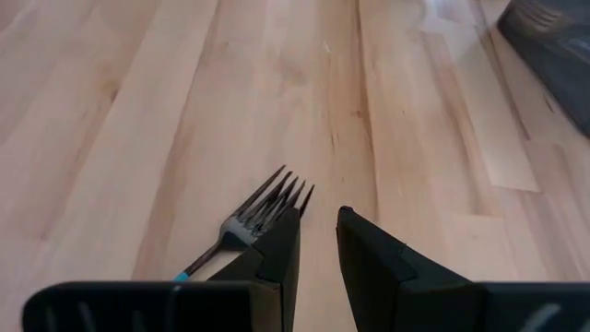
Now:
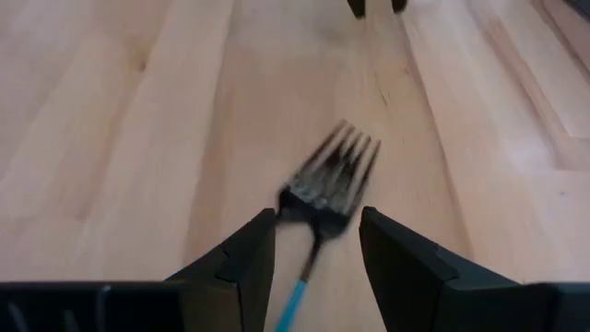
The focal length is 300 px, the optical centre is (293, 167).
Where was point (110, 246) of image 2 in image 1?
[64, 267]
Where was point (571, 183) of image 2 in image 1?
[483, 227]
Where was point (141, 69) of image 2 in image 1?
[112, 98]
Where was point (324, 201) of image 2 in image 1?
[260, 234]
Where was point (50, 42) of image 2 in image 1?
[27, 66]
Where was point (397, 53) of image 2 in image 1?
[352, 94]
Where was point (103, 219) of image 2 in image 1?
[61, 241]
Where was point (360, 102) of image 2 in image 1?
[309, 142]
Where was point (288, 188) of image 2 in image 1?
[230, 222]
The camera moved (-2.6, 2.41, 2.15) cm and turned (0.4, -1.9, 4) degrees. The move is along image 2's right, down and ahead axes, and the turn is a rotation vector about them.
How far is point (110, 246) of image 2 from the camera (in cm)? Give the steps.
Match in image 1: (64, 267)
Lens distortion: small
With the camera's turn undone = (64, 267) rotated by (-0.4, 1.9, -4) degrees = (86, 282)
Parallax in y = 282 − 246 = 36 px
Pixels from centre = 282 − 167 = 115 px
Depth = (focal length × move down − pixels from centre × move ahead) ÷ parallax = (300 × 2.41 − 115 × 2.15) ÷ 36 = (723 − 247.25) ÷ 36 = 475.75 ÷ 36 = 13.2 cm
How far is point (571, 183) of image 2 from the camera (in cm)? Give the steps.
Match in image 1: (483, 227)
Lens distortion: small
With the camera's turn undone = (483, 227) rotated by (-0.4, 1.9, -4) degrees = (501, 216)
Parallax in x = 501 − 571 = -70 px
Pixels from centre = 501 − 293 = 208 px
Depth = (focal length × move right − pixels from centre × move ahead) ÷ parallax = (300 × (-2.6) − 208 × 2.15) ÷ (-70) = (-780 − 447.2) ÷ (-70) = -1227.2 ÷ (-70) = 17.5 cm
